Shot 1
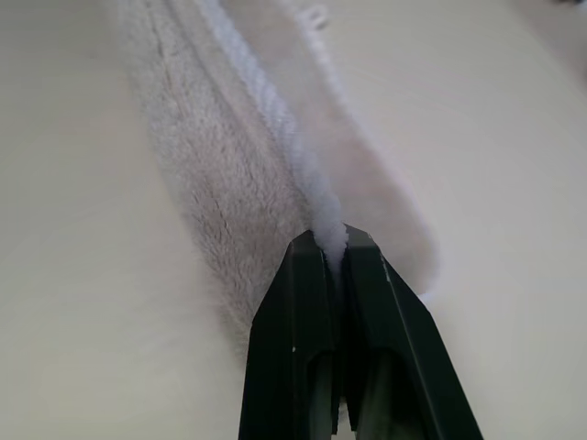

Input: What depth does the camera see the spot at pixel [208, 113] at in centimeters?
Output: 11.0 centimeters.
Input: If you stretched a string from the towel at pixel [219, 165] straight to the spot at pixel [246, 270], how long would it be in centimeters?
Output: Somewhere around 3.2 centimeters.
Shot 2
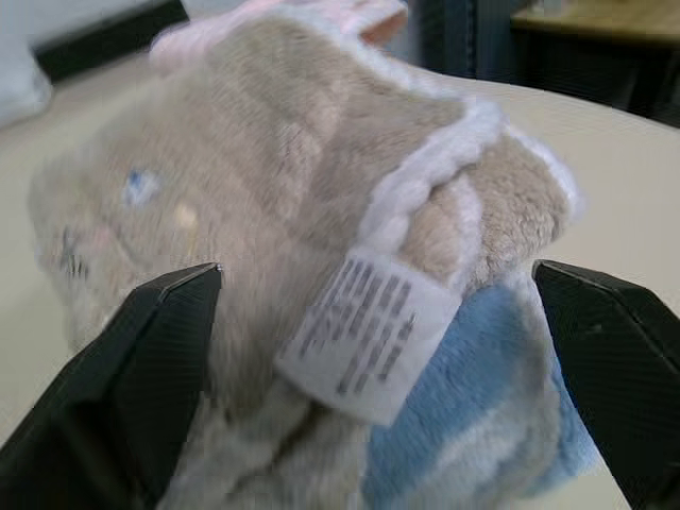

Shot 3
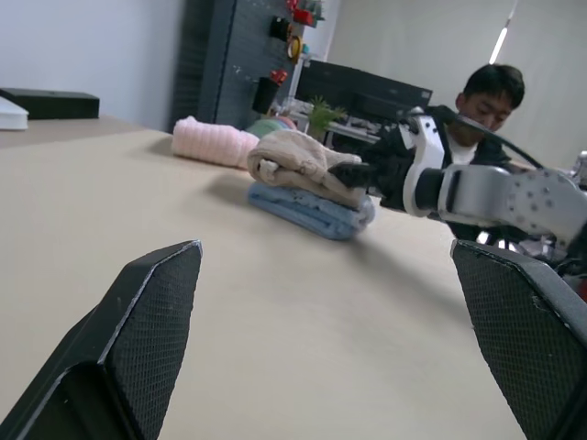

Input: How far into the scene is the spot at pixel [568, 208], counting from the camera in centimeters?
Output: Depth: 28.0 centimeters.
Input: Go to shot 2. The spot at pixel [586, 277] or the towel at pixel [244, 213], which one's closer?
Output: It's the spot at pixel [586, 277].
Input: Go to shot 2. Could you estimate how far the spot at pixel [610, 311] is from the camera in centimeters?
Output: Approximately 7.3 centimeters.
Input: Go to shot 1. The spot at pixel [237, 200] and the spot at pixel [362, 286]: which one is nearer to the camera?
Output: The spot at pixel [362, 286] is closest.
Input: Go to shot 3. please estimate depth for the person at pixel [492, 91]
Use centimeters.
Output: Roughly 87.1 centimeters from the viewpoint.
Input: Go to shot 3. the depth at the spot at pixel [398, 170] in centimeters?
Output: 36.7 centimeters or so.
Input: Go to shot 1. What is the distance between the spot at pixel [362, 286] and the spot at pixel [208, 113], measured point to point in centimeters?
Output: Straight line: 7.3 centimeters.
